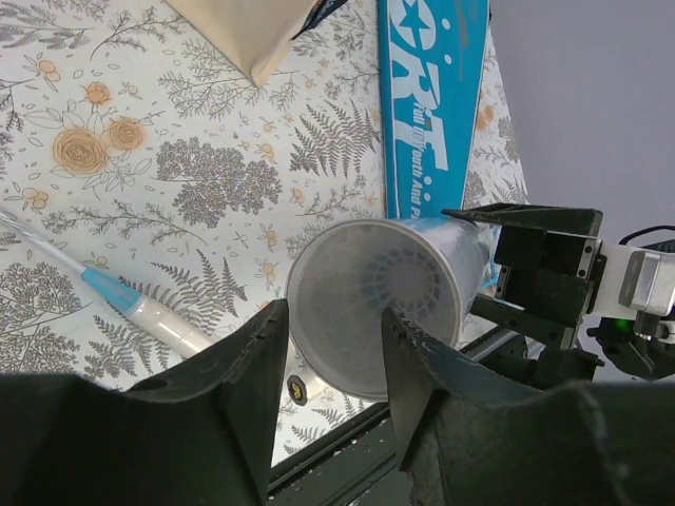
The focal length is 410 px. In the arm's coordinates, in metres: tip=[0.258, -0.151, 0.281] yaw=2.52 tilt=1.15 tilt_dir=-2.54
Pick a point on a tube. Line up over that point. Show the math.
Tube: at (348, 264)
Where the gripper would land: (306, 311)
Error right in the picture ≈ 0.014 m
Error up in the picture ≈ 0.020 m
Picture right, in the arm's axes = (cos(yaw), sin(yaw)) = (cos(2.52), sin(2.52)) = (-0.813, 0.582)
Picture up, in the arm's axes = (-sin(yaw), cos(yaw)) = (-0.582, -0.813)
Move = error right · picture right + error up · picture up = 0.014 · (-0.813, 0.582) + 0.020 · (-0.582, -0.813) = (-0.023, -0.008) m
Goal = tip + move = (0.258, -0.151) + (-0.023, -0.008) = (0.235, -0.159) m
Distance to move = √((-0.023)² + (-0.008)²) = 0.024 m
Lined up before the move (within 0.02 m)? 0.024 ≥ 0.02, so no
